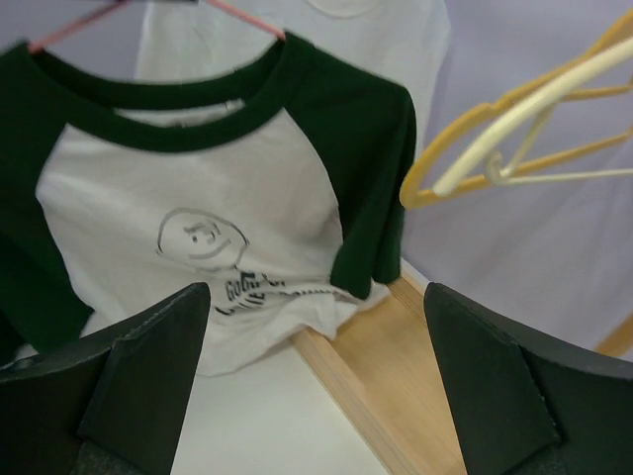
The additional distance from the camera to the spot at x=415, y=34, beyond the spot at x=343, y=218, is 81 mm.
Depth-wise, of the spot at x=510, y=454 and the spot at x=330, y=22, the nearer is the spot at x=510, y=454.
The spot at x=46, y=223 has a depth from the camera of 364 mm.
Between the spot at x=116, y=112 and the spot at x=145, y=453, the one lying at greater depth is the spot at x=116, y=112.
